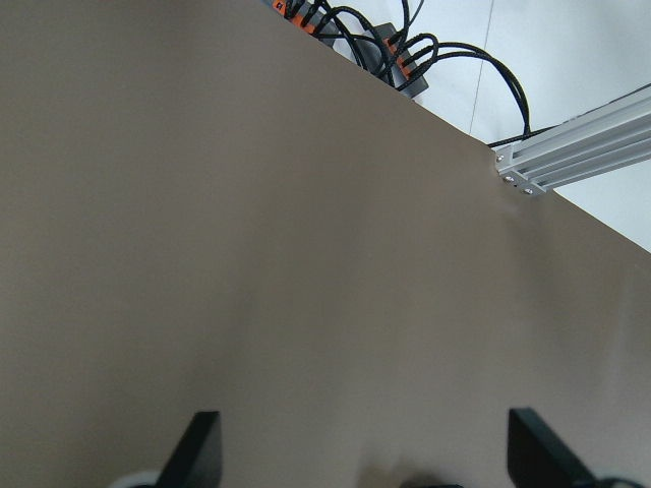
[request] From the camera's point of view, which is nearer: the spot at (27, 388) or the spot at (485, 27)?
[reply] Closer: the spot at (27, 388)
[request] How far is it from the spot at (436, 24) over to the spot at (48, 166) in centimeters?
[reply] About 54.6 cm.
[request] need distance the spot at (485, 225) to the spot at (526, 233)
(Unit: centimeters)
[reply] I'd say 6.7 cm.
[request] Please tell me the depth of the spot at (526, 233) as seen from the camera. (Unit: centimeters)
[reply] Maybe 54.9 cm.
[request] What's the range from the camera to the spot at (436, 24) in centimeters?
[reply] 66.0 cm, roughly.
